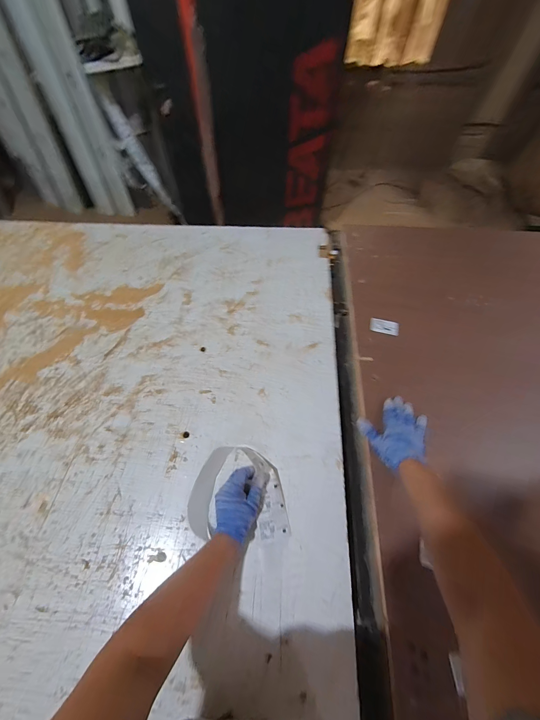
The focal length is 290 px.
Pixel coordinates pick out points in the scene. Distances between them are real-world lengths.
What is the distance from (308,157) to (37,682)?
6.561 feet

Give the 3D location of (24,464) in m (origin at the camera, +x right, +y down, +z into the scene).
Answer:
(-0.510, 0.217, 0.608)

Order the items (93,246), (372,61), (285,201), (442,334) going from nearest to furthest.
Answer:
1. (442,334)
2. (93,246)
3. (285,201)
4. (372,61)

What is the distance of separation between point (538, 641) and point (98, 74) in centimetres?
197.4

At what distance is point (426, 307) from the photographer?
0.809 m

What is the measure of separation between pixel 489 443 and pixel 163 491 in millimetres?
676

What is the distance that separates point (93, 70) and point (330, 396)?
159.7 cm

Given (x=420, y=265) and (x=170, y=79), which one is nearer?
(x=420, y=265)

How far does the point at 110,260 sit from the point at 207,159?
856 mm

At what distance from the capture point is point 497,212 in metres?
1.946

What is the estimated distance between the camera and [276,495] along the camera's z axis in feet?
1.854

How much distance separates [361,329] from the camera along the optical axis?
2.937 feet

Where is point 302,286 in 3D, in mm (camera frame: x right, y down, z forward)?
(95, -212, 842)

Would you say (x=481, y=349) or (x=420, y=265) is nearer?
(x=481, y=349)

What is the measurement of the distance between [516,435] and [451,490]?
0.177 metres

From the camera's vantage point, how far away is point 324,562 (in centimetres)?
52.3

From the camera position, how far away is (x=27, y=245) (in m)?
0.977

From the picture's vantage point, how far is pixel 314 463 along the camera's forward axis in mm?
601

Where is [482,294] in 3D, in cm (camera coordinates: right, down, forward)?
(52.0, -16.1, 71.8)

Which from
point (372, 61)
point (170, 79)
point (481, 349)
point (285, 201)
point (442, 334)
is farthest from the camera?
point (372, 61)

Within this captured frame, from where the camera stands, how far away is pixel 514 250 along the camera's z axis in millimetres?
677

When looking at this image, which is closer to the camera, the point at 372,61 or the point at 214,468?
the point at 214,468

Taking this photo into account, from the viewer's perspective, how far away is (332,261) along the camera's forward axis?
0.894 m
